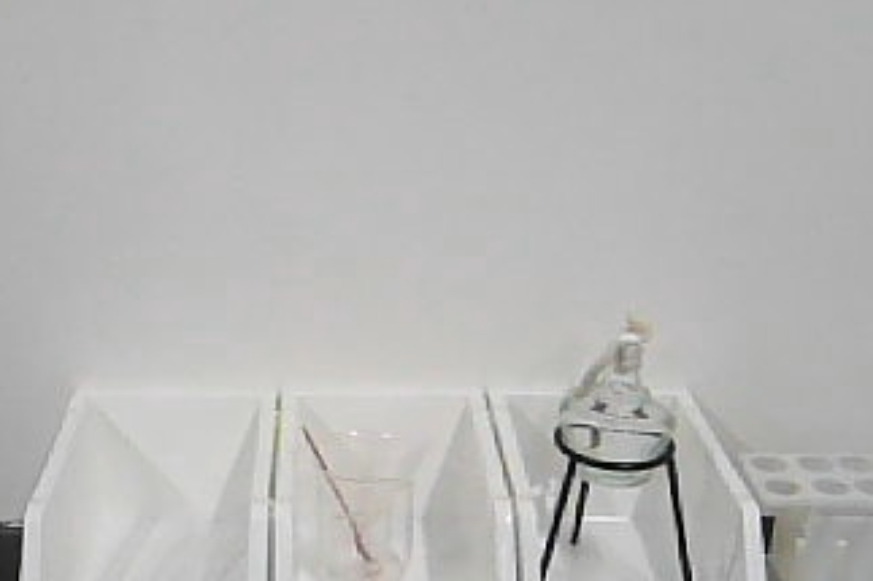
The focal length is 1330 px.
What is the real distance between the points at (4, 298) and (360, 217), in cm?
26.9
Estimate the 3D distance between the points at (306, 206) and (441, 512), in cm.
26.3
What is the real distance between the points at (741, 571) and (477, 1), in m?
0.419
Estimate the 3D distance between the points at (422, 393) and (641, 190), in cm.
21.9
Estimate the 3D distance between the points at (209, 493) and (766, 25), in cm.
53.0
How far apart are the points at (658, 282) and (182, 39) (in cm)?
38.3
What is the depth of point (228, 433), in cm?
101.7
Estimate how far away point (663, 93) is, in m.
0.929
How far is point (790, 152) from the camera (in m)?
0.950
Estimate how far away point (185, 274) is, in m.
0.978
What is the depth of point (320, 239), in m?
0.969
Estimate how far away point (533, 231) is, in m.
0.966
